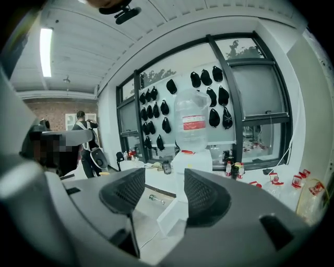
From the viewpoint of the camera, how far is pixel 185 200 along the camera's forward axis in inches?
22.70

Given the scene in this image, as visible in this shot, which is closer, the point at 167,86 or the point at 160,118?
the point at 167,86

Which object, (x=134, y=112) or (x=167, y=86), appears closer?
(x=167, y=86)

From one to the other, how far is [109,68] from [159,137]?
7.407ft

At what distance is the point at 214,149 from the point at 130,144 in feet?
6.651

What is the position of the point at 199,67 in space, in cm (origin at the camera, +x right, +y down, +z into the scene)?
(49.2, -97.5, 96.2)

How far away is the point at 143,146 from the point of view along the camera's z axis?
1.603 metres

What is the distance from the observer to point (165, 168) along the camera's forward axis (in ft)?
3.731

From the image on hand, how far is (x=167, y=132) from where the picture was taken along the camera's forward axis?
4.396 ft

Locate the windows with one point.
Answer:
(255, 89)

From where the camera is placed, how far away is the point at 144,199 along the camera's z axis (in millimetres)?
1012

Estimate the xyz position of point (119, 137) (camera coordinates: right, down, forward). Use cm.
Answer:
(-138.7, 17.9, 206.5)

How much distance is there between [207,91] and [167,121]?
77.5 cm

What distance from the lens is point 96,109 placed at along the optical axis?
2325mm

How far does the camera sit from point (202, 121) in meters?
0.550

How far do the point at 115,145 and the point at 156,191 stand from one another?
162.5 centimetres

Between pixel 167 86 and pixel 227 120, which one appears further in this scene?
pixel 167 86

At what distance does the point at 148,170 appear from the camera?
52.25 inches
